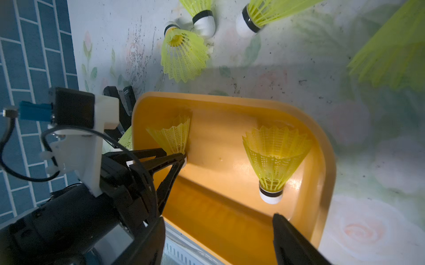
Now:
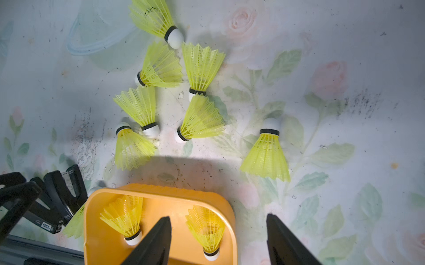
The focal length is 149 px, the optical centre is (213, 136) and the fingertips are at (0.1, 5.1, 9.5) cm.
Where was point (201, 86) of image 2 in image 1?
out of view
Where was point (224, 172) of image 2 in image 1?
[308, 85]
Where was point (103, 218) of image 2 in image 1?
[149, 128]
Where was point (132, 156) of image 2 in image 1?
[180, 66]
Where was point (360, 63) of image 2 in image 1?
out of view
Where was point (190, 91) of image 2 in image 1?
out of view
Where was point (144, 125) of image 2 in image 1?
[196, 13]
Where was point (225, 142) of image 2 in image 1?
[319, 31]
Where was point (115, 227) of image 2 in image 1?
[159, 141]
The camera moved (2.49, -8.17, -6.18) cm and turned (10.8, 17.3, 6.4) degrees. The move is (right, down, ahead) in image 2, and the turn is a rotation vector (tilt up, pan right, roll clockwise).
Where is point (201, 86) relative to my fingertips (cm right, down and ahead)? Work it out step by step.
Match in image 1: out of view, so can't triangulate
Estimated depth ≈ 23.5 cm
Right of the camera ≈ -1.8 cm
Down from the camera ≈ -7.4 cm
Offset = (right, down, depth) − fingertips = (-1.8, -7.4, 23.5) − (0.1, 5.1, 9.5) = (-1.9, -12.5, 14.0) cm
Between the fingers? no
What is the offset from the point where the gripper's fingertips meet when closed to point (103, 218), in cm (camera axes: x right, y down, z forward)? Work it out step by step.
Match in image 1: (149, 128)
Lens distortion: small, but non-square pixels can throw off triangulation
Estimated depth ≈ 24.8 cm
Right of the camera ≈ -18.3 cm
Down from the camera ≈ 12.7 cm
Offset = (right, down, depth) − fingertips = (-18.3, 12.7, 24.8) − (0.1, 5.1, 9.5) = (-18.4, 7.6, 15.3) cm
Between the fingers? no
